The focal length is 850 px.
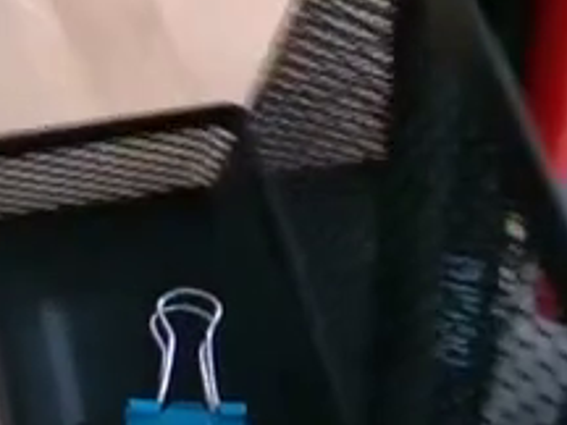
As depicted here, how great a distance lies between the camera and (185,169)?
0.581 ft

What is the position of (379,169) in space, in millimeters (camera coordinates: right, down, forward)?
(13, -6, 131)

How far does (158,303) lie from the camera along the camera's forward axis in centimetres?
17.6

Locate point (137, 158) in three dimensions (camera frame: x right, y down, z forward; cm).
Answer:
(-2.9, -1.0, 16.5)

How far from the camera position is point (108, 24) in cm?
20.7

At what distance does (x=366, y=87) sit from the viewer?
0.429 ft

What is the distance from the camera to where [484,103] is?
110mm

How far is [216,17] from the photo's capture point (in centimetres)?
21.8

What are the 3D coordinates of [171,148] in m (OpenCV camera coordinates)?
(-0.022, -0.012, 0.166)

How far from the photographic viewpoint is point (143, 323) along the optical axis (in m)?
0.173

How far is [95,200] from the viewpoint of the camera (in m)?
0.178

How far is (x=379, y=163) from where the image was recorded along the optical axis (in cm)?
13.1
